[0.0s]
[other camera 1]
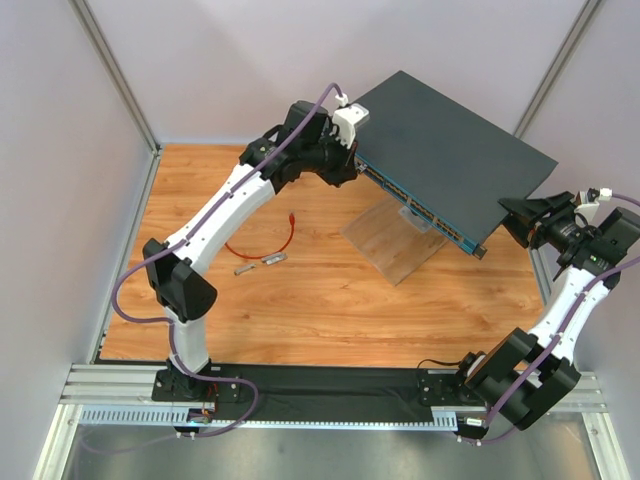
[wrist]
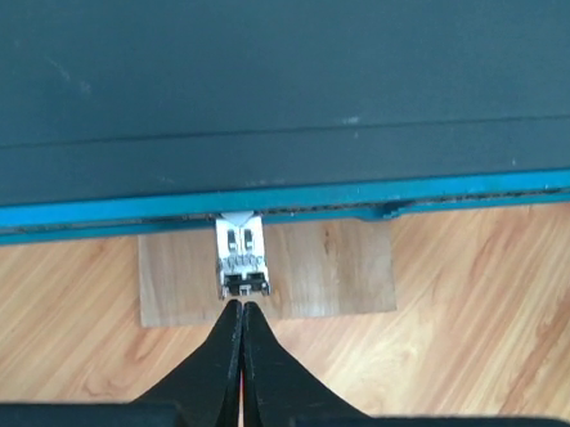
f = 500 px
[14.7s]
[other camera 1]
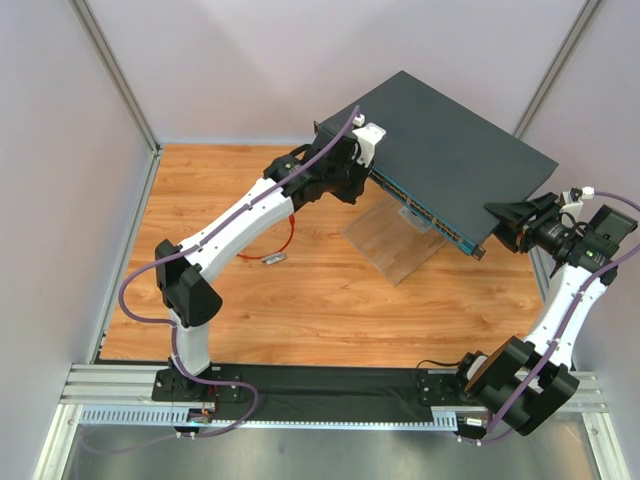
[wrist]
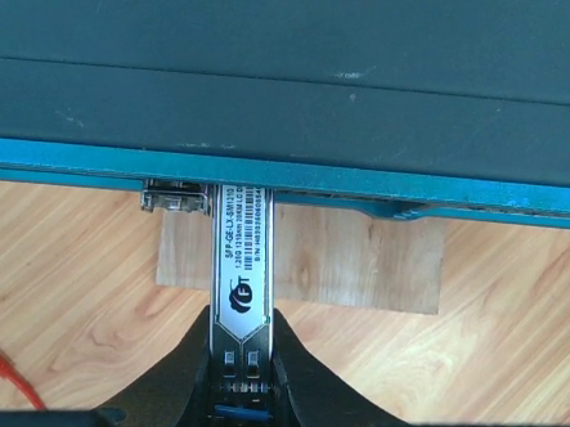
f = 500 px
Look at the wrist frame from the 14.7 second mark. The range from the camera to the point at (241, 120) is 0.095 meters.
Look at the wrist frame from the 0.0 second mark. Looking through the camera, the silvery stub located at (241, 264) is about 0.135 meters away.
